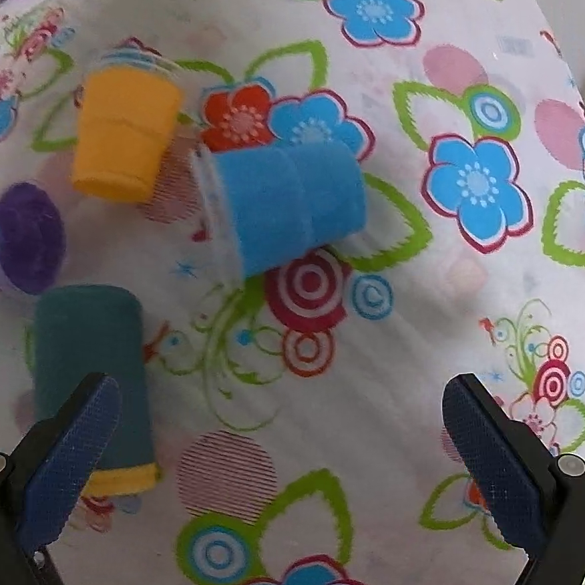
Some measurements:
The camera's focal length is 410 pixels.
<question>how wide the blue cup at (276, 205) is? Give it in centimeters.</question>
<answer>5.7 centimeters</answer>
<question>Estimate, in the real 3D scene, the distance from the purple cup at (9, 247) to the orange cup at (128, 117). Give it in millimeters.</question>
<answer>108 millimeters</answer>
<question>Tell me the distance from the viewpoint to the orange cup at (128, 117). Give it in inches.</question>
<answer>8.4 inches</answer>
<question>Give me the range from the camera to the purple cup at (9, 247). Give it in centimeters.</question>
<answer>21.3 centimeters</answer>
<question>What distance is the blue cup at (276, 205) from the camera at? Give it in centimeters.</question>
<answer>18.8 centimeters</answer>
